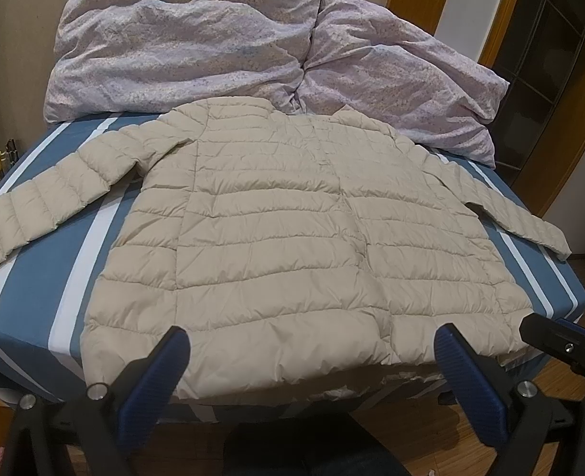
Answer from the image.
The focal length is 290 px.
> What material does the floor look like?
Wood
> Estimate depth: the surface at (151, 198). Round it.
Looking through the camera, the surface at (151, 198) is about 31 centimetres away.
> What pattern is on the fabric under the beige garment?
Stripes
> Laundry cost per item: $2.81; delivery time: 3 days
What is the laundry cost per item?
$2.81 per item
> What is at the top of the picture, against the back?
It is a pair of pale, crinkled cushions or pillows.
